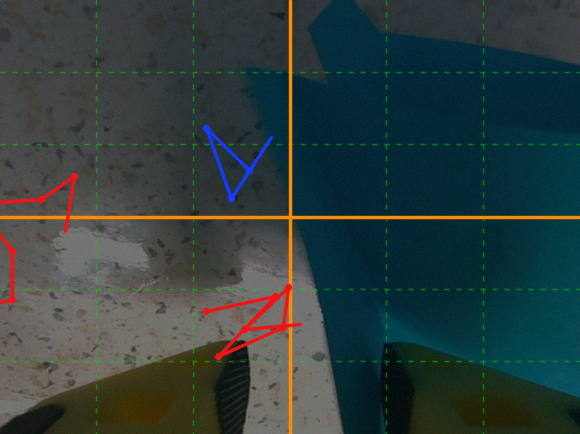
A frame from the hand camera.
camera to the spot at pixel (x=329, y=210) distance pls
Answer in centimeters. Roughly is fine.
10 cm
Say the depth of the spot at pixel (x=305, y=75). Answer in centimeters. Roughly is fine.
9 cm
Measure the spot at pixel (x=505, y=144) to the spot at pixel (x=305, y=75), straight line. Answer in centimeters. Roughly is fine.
5 cm
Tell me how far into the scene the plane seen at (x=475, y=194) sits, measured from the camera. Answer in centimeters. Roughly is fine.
10 cm
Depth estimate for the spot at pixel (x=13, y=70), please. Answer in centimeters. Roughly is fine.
9 cm
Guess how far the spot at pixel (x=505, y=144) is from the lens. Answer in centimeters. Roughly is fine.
10 cm
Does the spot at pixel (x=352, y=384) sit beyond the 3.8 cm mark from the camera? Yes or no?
yes
